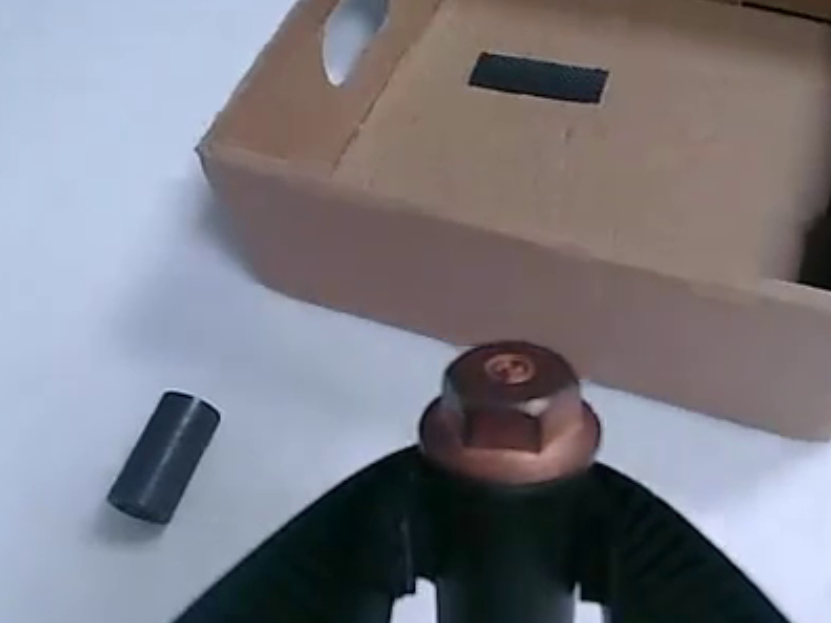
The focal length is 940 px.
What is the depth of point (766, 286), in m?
0.223
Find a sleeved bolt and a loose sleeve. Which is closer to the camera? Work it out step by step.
Sleeved bolt: pixel (513, 412), depth ≈ 11.4 cm
Loose sleeve: pixel (158, 456), depth ≈ 25.9 cm
Depths: 11.4 < 25.9
Answer: sleeved bolt
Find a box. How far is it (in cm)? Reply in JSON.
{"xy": [544, 292], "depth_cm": 25.2}
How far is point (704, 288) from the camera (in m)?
0.227
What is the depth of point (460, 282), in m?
0.261
